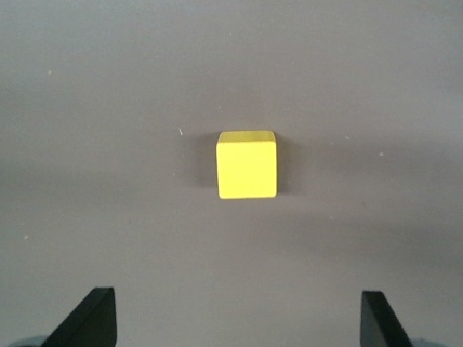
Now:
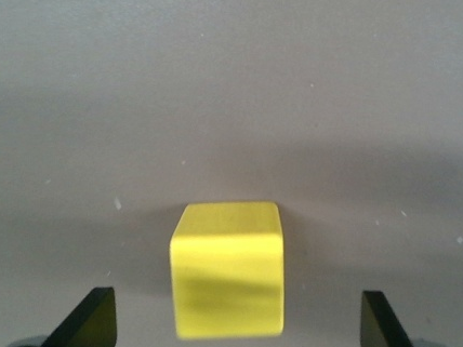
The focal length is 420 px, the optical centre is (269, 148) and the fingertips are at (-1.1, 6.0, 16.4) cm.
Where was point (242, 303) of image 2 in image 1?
[254, 177]
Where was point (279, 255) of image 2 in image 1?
[274, 153]
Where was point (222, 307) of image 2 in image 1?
[244, 178]
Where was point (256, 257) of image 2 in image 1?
[261, 153]
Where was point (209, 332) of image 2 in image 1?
[236, 193]
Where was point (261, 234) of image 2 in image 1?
[264, 141]
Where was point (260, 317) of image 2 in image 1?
[263, 185]
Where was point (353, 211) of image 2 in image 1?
[317, 136]
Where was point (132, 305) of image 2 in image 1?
[189, 194]
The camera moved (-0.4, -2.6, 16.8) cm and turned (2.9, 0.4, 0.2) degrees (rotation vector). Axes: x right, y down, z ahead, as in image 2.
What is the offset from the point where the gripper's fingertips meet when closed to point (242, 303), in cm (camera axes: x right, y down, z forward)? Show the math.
In image 1: (254, 177)
Lens distortion: small
Corrected for the turn = (254, 177) rotated by (-2.9, -0.4, -0.2) degrees = (251, 199)
Disparity in y = 199 − 303 = -104 px
Pixels from centre = 199 − 148 = 51 px
Depth = (focal length × move down − pixels from centre × move ahead) ÷ disparity = (420 × (-2.6) − 51 × 16.8) ÷ (-104) = (-1092 − 856.8) ÷ (-104) = -1948.8 ÷ (-104) = 18.7 cm
Right of the camera = (x − centre x) × depth ÷ focal length = (242 − 269) × 18.7 ÷ 420 = -1.2 cm
Down from the camera = (y − centre y) × depth ÷ focal length = (303 − 148) × 18.7 ÷ 420 = 6.9 cm
From the fingertips = (right, down, depth) − fingertips = (-1.2, 6.9, 18.7) − (-1.1, 6.0, 16.4) = (-0.1, 0.9, 2.3) cm
Is that point where the fingertips would close? no
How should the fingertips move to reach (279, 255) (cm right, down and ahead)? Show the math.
In image 1: (274, 153)
Lens distortion: small
Corrected for the turn = (274, 153) rotated by (-2.9, -0.4, -0.2) degrees = (271, 174)
Disparity in y = 174 − 255 = -81 px
Pixels from centre = 174 − 148 = 26 px
Depth = (focal length × move down − pixels from centre × move ahead) ÷ disparity = (420 × (-2.6) − 26 × 16.8) ÷ (-81) = (-1092 − 436.8) ÷ (-81) = -1528.8 ÷ (-81) = 18.9 cm
Right of the camera = (x − centre x) × depth ÷ focal length = (279 − 269) × 18.9 ÷ 420 = 0.5 cm
Down from the camera = (y − centre y) × depth ÷ focal length = (255 − 148) × 18.9 ÷ 420 = 4.8 cm
From the fingertips = (right, down, depth) − fingertips = (0.5, 4.8, 18.9) − (-1.1, 6.0, 16.4) = (1.6, -1.2, 2.5) cm
Is that point where the fingertips would close? no
